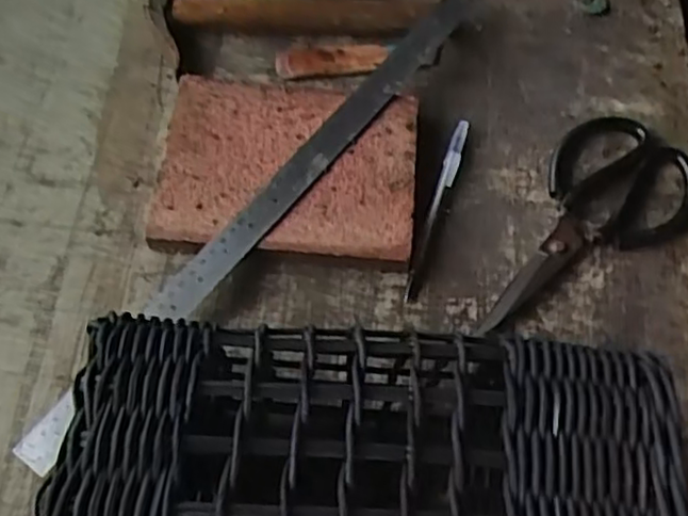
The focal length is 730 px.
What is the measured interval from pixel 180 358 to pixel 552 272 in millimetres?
282

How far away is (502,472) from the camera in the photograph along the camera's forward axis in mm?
333

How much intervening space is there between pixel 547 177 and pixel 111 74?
35.1 cm

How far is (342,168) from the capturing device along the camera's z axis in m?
0.522

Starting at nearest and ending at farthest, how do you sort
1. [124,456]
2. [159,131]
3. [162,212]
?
[124,456]
[162,212]
[159,131]

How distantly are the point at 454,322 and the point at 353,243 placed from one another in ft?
0.288

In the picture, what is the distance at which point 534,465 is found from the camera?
0.336m

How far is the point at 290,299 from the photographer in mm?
499

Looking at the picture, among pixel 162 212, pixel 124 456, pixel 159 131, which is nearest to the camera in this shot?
pixel 124 456

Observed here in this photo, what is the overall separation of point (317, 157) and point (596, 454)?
0.282 meters

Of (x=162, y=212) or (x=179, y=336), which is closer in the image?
(x=179, y=336)

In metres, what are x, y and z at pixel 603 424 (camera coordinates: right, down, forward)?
(0.123, 0.079, 0.346)

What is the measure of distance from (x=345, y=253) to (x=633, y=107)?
279 mm

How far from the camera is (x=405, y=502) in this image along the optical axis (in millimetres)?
323

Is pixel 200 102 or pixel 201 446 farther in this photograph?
pixel 200 102

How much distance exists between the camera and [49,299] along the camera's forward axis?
1.617 feet

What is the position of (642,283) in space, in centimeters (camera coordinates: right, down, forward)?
(21.1, 1.8, 51.4)

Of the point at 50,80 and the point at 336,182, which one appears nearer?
the point at 336,182

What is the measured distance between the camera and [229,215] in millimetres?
502

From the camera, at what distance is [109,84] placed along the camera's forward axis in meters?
0.572

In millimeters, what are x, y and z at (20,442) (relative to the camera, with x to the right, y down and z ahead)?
(-196, 112, 440)

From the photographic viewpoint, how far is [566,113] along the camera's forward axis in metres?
0.582

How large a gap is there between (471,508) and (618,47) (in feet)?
1.448
